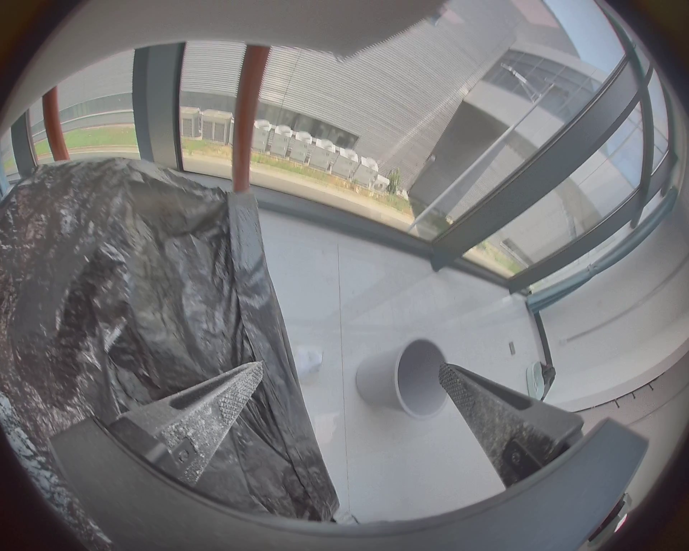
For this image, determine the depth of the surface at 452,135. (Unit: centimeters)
I'd estimate 52cm.

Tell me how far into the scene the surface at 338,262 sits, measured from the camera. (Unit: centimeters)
About 78cm.

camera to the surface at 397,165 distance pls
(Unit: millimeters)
Estimated at 653mm.

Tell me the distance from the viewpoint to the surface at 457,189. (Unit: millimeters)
Somewhere near 756mm.

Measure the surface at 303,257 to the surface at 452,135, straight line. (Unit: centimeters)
Somewhere around 73cm.

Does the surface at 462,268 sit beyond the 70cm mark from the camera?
Yep

